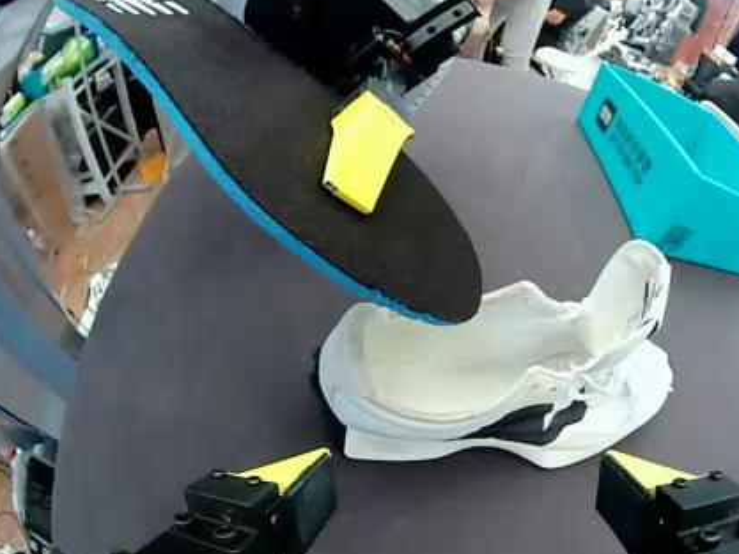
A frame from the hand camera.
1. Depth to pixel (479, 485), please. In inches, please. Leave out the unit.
9.3
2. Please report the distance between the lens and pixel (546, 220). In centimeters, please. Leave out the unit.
41.4
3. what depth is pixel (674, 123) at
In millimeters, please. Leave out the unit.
534
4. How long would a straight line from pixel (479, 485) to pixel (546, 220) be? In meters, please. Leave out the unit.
0.319
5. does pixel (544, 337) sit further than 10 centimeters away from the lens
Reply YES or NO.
YES
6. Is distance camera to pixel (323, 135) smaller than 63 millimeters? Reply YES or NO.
NO
